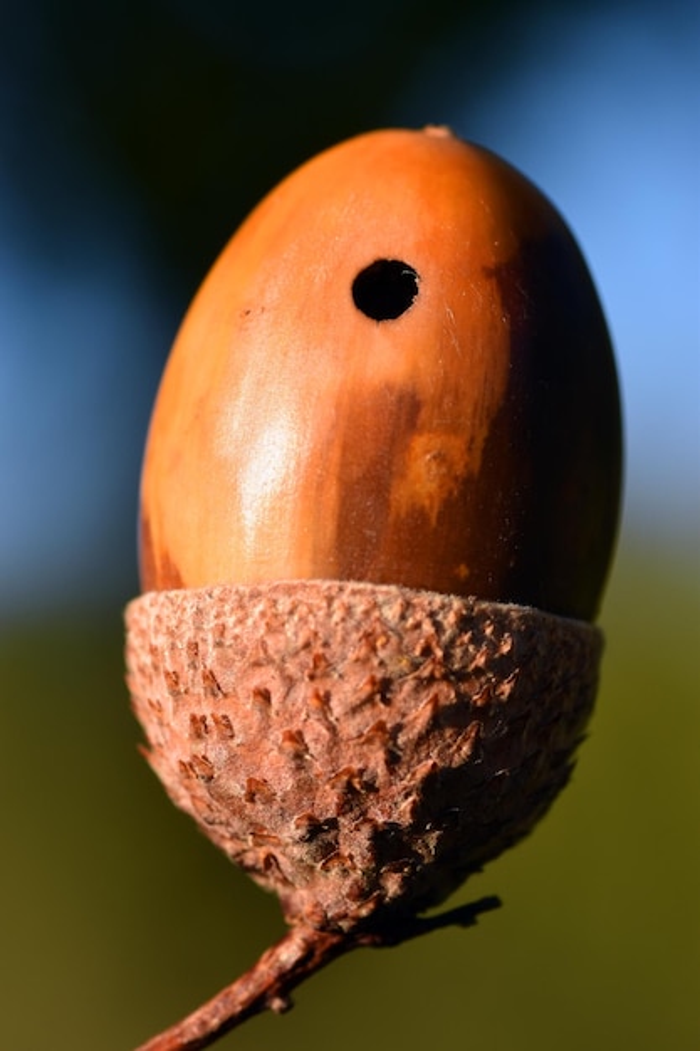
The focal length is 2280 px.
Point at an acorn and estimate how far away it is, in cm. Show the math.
Pixel: (375, 538)
Edge pixels: (281, 1001), (428, 128)
Apparent size = √((428 − 281)² + (1001 − 128)²) = 885 px
Actual size ≈ 2.9 cm
Depth = focal length × actual size / apparent size = 2280 × 2.9 / 885 = 7.5 cm
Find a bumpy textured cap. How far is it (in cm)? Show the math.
Pixel: (358, 732)
Edge pixels: (136, 712), (573, 749)
Apparent size = √((573 − 136)² + (749 − 712)²) = 439 px
Actual size ≈ 1.4 cm
Depth = focal length × actual size / apparent size = 2280 × 1.4 / 439 = 7.3 cm
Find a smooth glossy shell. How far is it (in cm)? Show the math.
Pixel: (393, 392)
Edge pixels: (141, 543), (588, 274)
Apparent size = √((588 − 141)² + (543 − 274)²) = 522 px
Actual size ≈ 1.7 cm
Depth = focal length × actual size / apparent size = 2280 × 1.7 / 522 = 7.4 cm
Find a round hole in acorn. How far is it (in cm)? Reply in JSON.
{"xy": [385, 289], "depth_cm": 7.8}
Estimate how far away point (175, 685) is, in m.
0.07
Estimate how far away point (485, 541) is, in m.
0.07
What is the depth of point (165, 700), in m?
0.08
